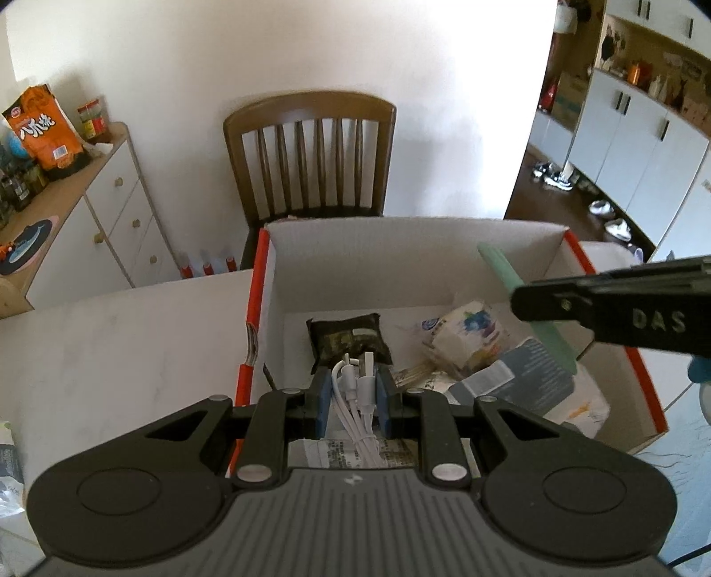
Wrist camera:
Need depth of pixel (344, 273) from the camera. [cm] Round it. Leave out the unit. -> 29
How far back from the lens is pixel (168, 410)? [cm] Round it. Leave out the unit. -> 25
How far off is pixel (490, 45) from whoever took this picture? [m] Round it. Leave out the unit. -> 0.70
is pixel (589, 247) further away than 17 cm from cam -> Yes.
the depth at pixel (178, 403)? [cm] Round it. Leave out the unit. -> 26
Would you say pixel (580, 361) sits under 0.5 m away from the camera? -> Yes.
